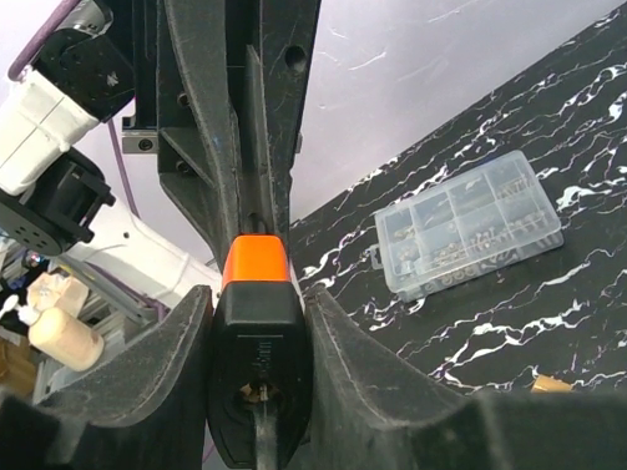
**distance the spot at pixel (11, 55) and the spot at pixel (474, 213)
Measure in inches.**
24.8 inches

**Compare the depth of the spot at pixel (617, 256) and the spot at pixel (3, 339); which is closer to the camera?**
the spot at pixel (617, 256)

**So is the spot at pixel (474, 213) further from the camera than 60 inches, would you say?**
no

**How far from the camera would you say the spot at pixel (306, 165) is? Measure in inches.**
35.1 inches

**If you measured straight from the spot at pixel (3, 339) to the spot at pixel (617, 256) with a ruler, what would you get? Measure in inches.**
104.6 inches

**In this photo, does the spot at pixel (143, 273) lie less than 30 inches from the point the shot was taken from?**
yes

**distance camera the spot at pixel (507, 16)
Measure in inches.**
32.2 inches

